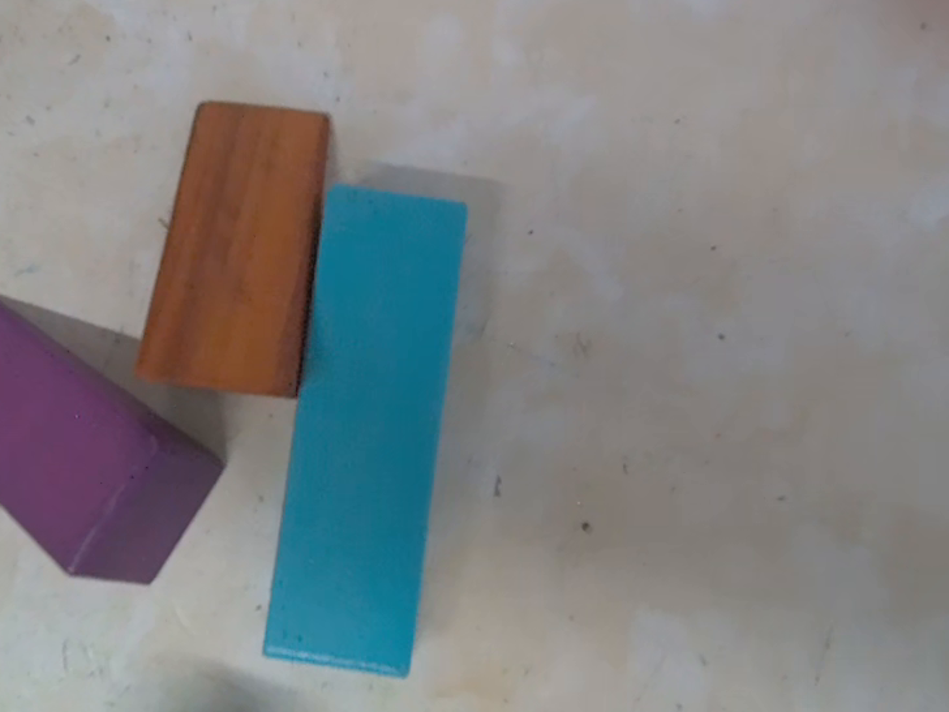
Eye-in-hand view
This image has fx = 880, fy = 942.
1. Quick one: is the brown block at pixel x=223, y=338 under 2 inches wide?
Yes
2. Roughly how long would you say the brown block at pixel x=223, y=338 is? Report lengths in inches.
2.3 inches
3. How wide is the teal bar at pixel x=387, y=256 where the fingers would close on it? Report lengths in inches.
1.1 inches
